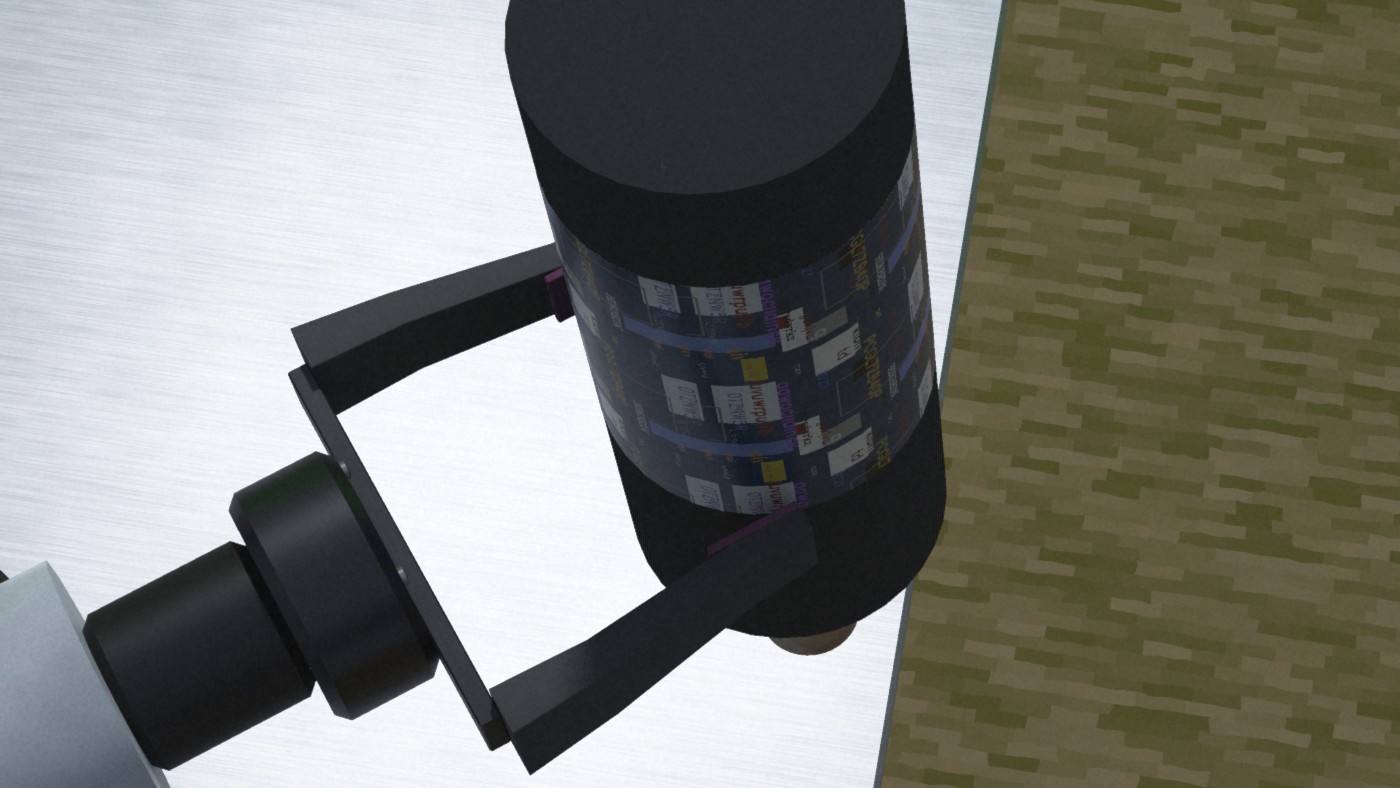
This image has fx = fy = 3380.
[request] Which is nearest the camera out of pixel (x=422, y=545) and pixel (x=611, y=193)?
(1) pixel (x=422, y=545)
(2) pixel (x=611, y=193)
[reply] (2) pixel (x=611, y=193)
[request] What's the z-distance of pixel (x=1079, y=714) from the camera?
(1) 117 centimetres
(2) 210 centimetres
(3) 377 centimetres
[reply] (2) 210 centimetres
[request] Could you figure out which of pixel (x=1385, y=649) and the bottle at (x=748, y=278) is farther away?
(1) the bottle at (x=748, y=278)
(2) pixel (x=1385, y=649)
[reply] (2) pixel (x=1385, y=649)
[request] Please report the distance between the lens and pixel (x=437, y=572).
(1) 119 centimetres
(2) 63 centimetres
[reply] (1) 119 centimetres
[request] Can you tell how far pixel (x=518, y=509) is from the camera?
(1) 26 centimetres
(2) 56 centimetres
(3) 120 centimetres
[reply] (3) 120 centimetres
